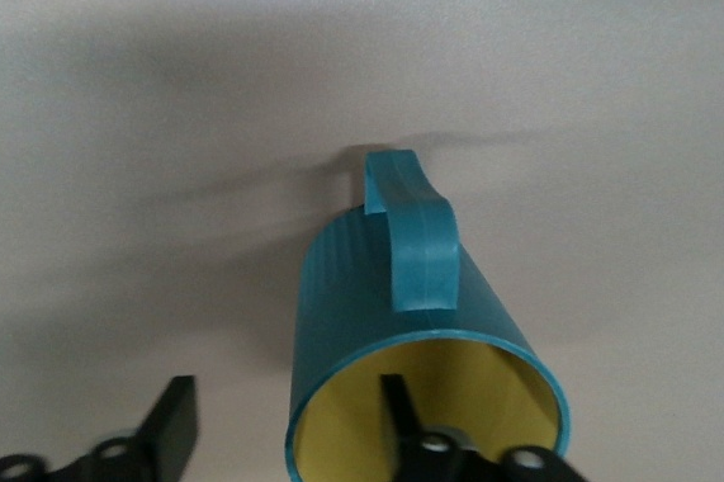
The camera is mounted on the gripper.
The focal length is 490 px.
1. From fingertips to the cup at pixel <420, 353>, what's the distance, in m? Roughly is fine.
0.07
